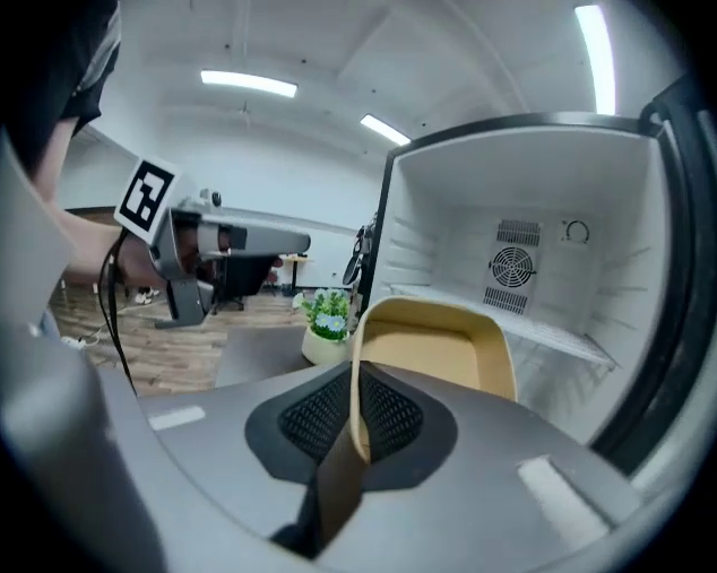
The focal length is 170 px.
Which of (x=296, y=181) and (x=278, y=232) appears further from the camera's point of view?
(x=296, y=181)

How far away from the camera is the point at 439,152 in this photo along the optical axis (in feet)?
0.670

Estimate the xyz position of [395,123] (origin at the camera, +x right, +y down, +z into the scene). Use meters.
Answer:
(0.600, -2.639, 2.087)

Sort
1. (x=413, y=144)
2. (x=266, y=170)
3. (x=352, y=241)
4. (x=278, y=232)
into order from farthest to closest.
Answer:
(x=352, y=241)
(x=266, y=170)
(x=413, y=144)
(x=278, y=232)

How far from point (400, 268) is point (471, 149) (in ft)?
0.772

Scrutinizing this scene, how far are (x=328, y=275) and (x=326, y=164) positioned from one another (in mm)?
2362

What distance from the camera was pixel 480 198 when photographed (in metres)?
0.283

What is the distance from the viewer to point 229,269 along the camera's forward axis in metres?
0.156

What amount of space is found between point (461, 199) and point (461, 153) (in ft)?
0.495

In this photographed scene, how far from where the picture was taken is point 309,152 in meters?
2.737

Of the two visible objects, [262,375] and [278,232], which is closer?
[278,232]

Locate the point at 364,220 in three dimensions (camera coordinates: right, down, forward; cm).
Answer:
(14.2, -149.4, 372.8)

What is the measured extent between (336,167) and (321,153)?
0.423m

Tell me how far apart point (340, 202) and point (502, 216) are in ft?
11.646

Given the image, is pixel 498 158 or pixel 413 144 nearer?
pixel 498 158

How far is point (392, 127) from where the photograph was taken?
5.962 ft

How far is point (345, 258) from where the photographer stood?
12.665 ft

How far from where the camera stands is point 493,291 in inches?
12.17

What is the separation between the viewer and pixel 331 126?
240.0 centimetres

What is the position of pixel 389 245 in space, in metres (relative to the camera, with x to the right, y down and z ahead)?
(0.056, -0.074, 0.302)

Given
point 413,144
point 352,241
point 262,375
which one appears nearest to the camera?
point 413,144

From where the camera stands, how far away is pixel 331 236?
356.5 centimetres

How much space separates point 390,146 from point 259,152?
2538 millimetres
